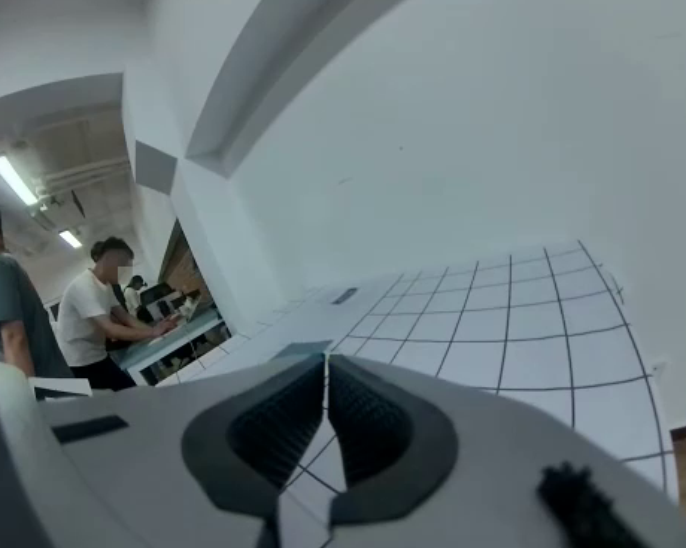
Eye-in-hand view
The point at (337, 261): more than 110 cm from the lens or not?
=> nope
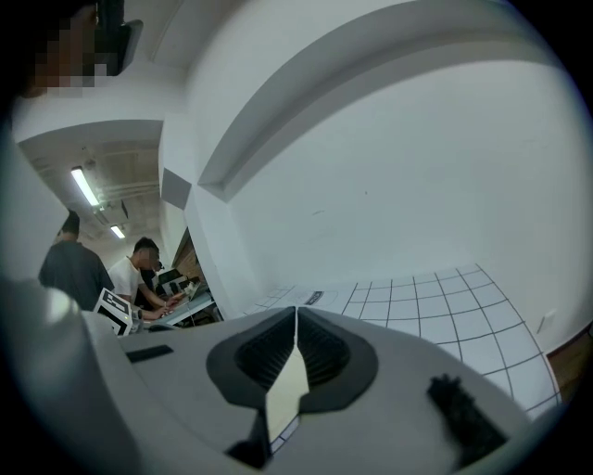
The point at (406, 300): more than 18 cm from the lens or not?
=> yep
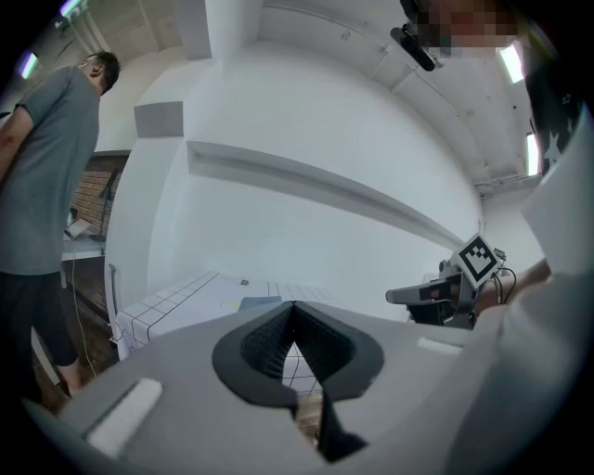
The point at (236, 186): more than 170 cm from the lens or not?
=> nope
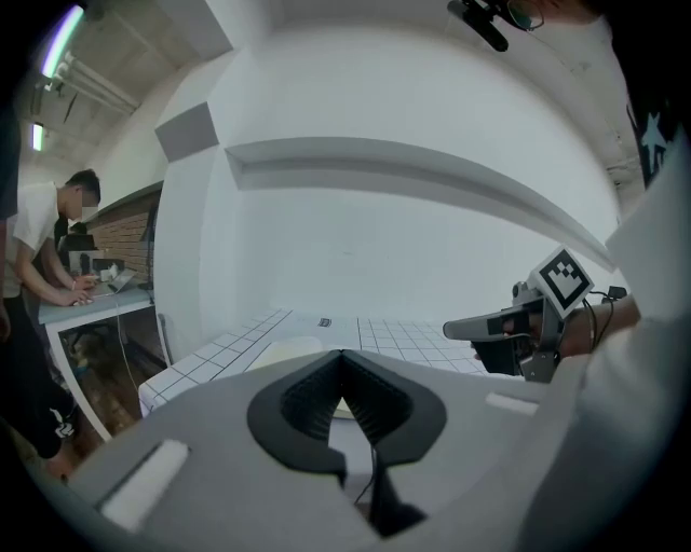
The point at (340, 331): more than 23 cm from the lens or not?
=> yep
